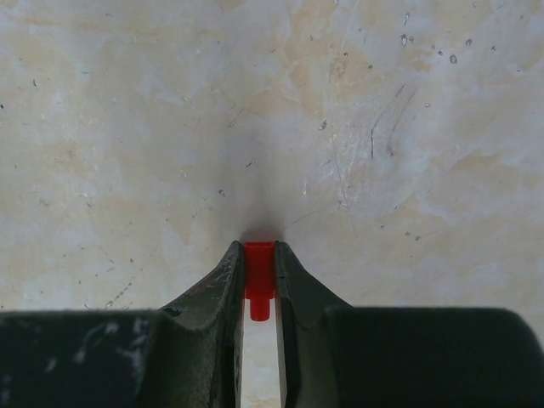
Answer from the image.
Find the distance between the small red pen cap and the camera.
A. 5.2 in
B. 10.5 in
C. 2.5 in
D. 21.3 in
A.
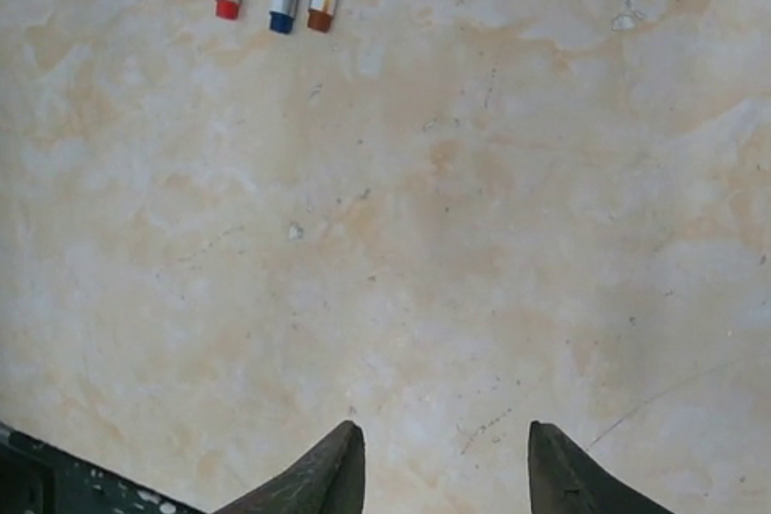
Find the distance between the black base rail at x=38, y=500 and the camera.
A. 15.9 in
B. 26.7 in
C. 9.4 in
A.
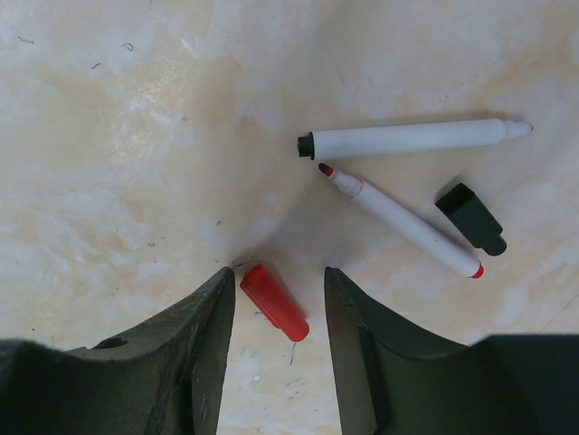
Find the distance between the uncapped red-tipped pen and the camera.
A. 0.8 in
B. 5.4 in
C. 1.5 in
D. 2.9 in
B.
